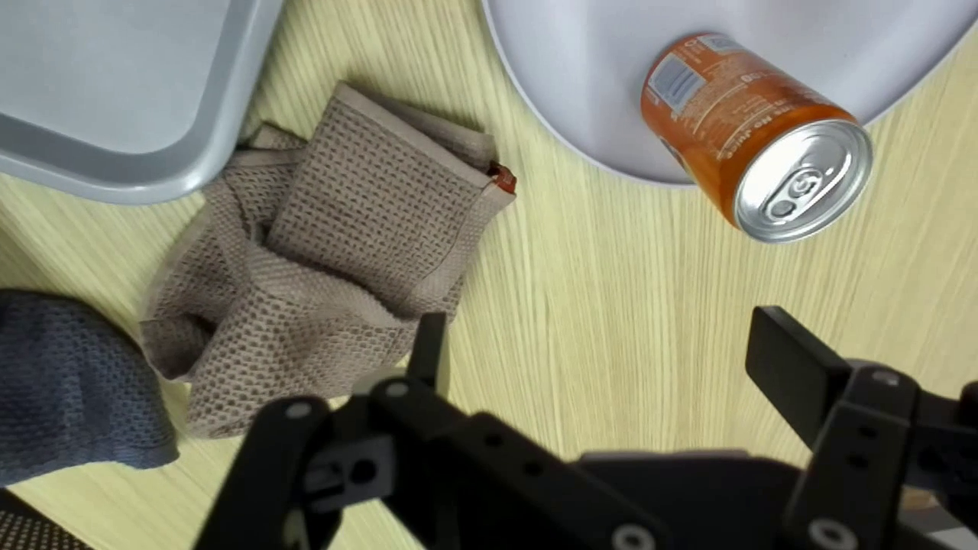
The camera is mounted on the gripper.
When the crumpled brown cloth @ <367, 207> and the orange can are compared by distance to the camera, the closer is the orange can.
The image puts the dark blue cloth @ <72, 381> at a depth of 30.7 cm.
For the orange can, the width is 5.6 cm.
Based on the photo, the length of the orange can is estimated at 11.1 cm.
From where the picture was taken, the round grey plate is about 27.9 cm away.
